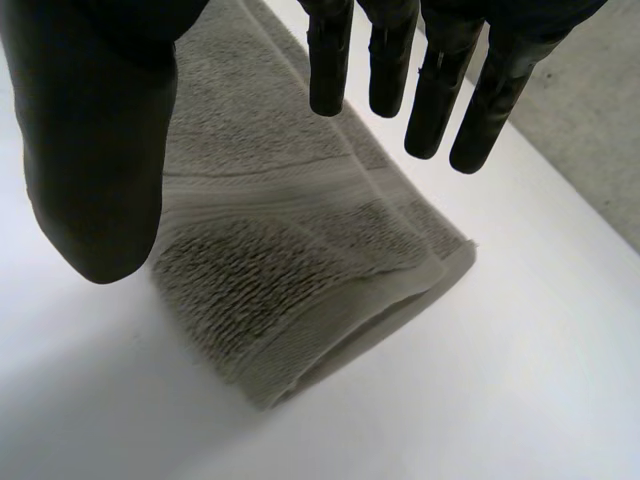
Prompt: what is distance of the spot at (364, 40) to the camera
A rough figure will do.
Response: About 47 cm from the camera.

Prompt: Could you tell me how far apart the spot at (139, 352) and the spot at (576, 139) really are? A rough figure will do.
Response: About 62 cm.

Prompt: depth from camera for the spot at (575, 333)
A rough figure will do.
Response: Somewhere near 32 cm.

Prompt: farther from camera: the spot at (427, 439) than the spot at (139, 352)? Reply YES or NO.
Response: YES

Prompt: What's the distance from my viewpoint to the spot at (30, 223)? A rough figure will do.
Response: The spot at (30, 223) sits about 15 cm away.

